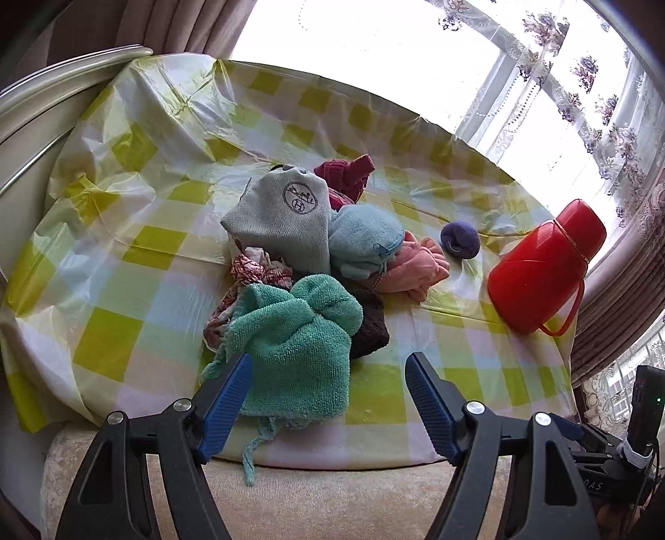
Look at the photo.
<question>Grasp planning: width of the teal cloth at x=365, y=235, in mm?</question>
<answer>71 mm</answer>
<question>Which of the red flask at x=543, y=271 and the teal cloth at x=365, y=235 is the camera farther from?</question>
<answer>the red flask</answer>
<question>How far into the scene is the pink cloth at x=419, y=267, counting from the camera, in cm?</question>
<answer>25.1 cm</answer>
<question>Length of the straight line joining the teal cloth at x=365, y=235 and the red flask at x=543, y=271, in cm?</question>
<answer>27.5 cm</answer>
